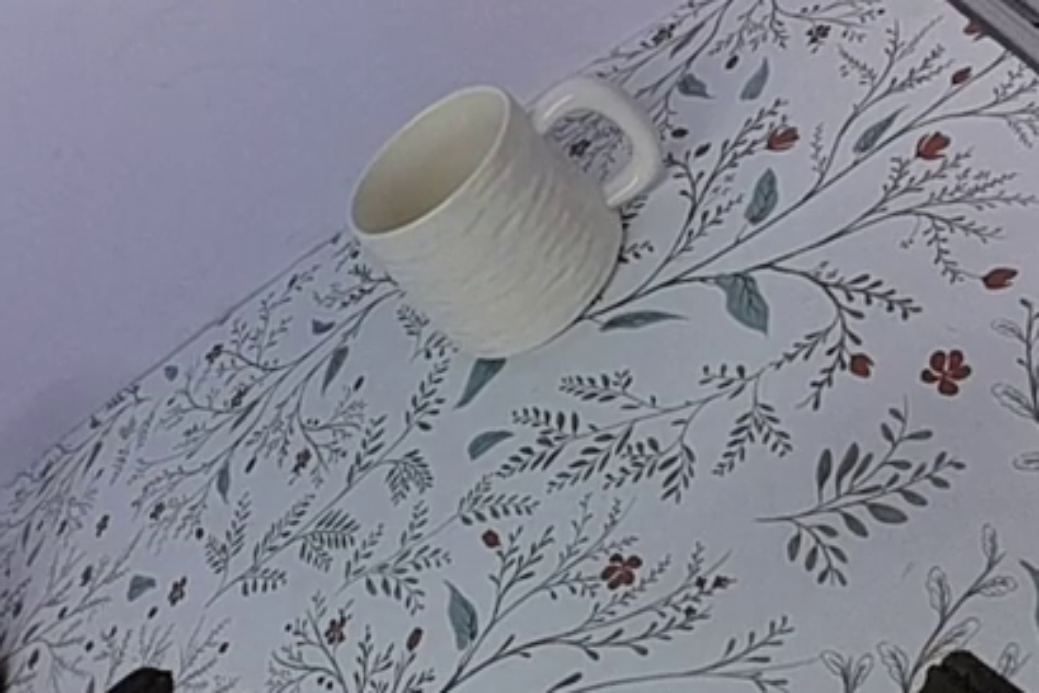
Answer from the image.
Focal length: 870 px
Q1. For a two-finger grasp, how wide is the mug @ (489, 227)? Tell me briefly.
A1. Best guess: 4.9 inches.

